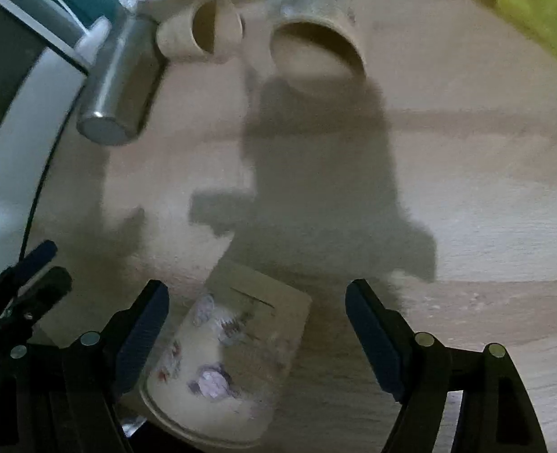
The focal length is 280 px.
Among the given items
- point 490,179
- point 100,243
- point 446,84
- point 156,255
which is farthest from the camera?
point 100,243

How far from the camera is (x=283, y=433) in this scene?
0.459ft

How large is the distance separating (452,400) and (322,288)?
0.108 m

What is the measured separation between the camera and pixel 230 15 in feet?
0.757

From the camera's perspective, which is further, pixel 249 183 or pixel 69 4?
pixel 69 4

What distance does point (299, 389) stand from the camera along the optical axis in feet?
0.480

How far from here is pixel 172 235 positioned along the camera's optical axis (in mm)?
211

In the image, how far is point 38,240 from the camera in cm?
31.9

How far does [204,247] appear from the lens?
0.646 ft

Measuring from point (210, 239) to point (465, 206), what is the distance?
6.79 inches

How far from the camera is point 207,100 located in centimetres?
24.1

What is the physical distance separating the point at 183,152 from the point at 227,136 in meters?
0.047

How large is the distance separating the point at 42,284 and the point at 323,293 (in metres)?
0.171

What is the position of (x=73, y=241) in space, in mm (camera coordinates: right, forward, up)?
(-247, 270, -23)

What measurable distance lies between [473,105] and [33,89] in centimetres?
62.6

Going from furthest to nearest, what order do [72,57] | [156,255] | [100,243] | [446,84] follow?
[72,57]
[100,243]
[156,255]
[446,84]

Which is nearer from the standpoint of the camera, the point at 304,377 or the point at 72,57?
the point at 304,377

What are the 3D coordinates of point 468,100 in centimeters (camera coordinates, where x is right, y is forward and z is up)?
(13.9, 15.0, 8.6)

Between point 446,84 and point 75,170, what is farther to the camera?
point 75,170

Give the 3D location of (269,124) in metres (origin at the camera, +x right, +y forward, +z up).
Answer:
(-0.006, 0.206, 0.079)

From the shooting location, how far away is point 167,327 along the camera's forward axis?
0.190 m

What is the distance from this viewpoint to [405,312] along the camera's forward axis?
138mm

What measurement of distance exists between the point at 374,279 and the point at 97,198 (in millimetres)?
295
